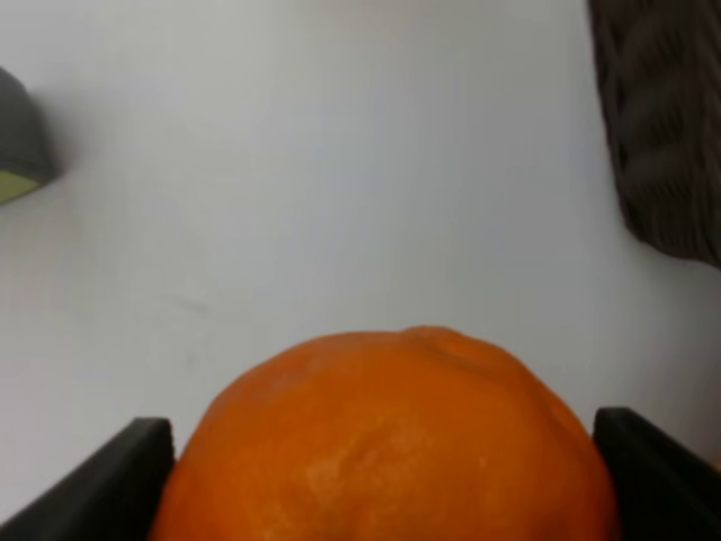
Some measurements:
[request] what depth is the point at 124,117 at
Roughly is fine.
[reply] About 23 centimetres
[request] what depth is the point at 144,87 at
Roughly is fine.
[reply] About 23 centimetres
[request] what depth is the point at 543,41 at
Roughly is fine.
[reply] About 25 centimetres
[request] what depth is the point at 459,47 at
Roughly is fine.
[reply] About 24 centimetres
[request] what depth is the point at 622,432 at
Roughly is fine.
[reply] About 11 centimetres
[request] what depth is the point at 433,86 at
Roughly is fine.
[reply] About 24 centimetres
